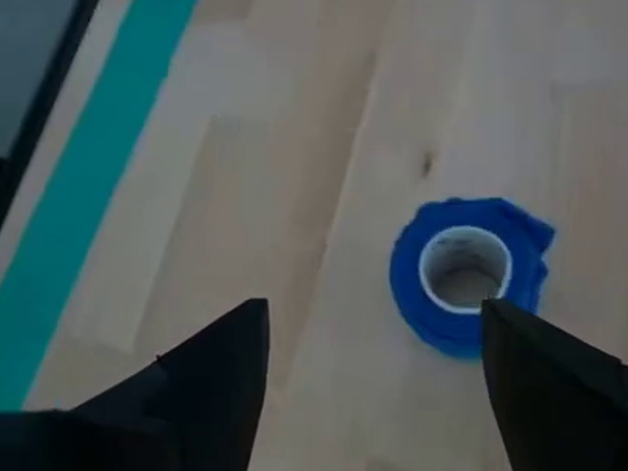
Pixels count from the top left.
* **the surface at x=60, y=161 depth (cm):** 30
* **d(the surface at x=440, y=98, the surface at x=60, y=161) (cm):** 22
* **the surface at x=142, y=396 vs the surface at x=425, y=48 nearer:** surface at x=142, y=396
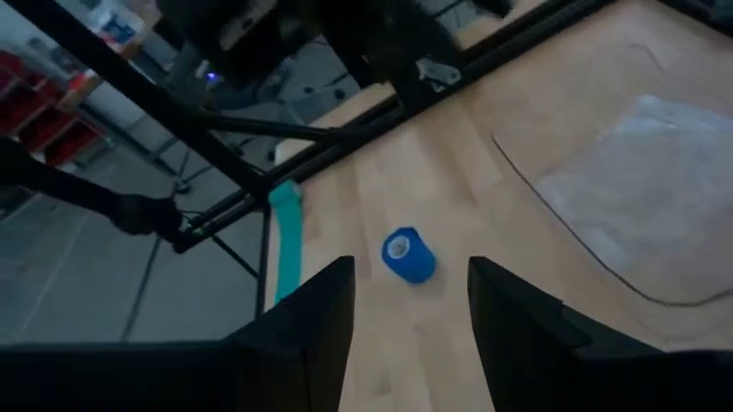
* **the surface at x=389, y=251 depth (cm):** 46
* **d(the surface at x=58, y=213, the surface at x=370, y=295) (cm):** 528
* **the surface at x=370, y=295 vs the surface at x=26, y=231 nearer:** surface at x=370, y=295
